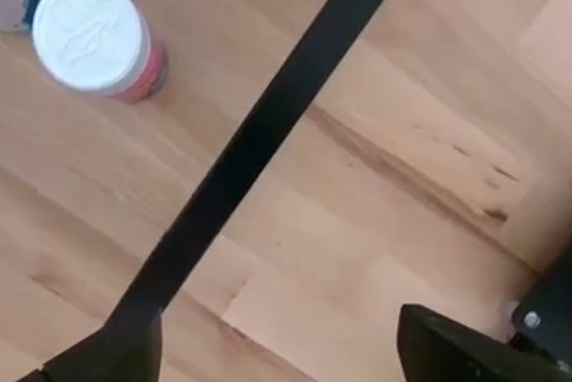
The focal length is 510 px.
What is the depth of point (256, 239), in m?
0.32
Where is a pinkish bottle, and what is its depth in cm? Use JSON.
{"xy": [99, 38], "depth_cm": 17.7}
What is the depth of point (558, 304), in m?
0.30
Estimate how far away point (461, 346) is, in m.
0.08
